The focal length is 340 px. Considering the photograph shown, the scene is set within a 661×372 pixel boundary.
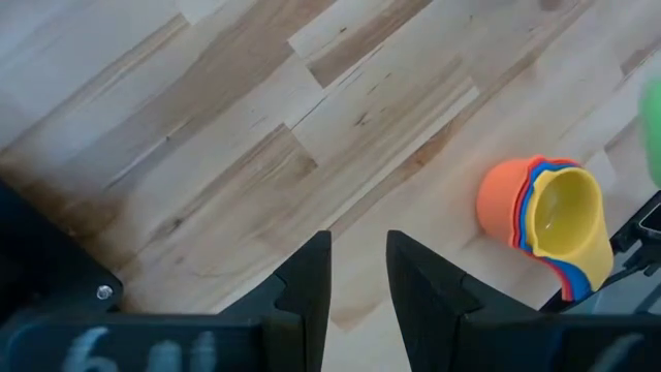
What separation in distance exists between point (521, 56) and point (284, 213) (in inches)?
9.93

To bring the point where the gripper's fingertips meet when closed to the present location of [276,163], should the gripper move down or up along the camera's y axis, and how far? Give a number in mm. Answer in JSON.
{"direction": "up", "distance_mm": 38}

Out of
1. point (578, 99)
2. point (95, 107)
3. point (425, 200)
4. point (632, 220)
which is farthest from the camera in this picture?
point (632, 220)

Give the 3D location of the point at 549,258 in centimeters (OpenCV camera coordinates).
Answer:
(17.1, 5.5, 26.1)

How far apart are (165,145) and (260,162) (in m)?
0.067

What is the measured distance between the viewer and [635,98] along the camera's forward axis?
1.119 feet

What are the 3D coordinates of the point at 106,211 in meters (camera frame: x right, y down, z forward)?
(-0.158, 0.016, 0.232)

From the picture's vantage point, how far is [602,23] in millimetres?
316

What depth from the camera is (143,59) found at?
22.4 centimetres

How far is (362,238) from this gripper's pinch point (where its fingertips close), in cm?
17.8

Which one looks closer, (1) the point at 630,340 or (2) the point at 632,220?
(1) the point at 630,340

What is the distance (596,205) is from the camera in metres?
0.268

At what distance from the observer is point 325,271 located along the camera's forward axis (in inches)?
3.27

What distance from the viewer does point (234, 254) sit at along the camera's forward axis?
260 millimetres

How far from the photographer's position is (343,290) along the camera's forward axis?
0.288 metres

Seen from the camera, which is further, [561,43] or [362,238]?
[561,43]

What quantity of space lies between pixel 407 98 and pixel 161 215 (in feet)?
0.693

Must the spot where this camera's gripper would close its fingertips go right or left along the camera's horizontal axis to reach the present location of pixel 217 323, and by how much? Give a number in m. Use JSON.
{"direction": "left", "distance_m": 0.022}

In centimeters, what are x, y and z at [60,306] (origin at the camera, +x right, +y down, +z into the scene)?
(-17.0, 7.3, 20.7)

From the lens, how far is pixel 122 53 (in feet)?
0.722

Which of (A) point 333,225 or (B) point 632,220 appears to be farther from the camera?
(B) point 632,220

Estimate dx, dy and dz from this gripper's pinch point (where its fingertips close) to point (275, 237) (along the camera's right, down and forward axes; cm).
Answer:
(-5.6, 1.9, 15.6)

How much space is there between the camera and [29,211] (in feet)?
0.662

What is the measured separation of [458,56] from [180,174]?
0.243m

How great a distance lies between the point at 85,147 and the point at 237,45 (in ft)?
0.406

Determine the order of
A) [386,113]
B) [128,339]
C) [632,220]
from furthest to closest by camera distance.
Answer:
[632,220]
[386,113]
[128,339]

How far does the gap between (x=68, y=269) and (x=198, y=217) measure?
83 mm
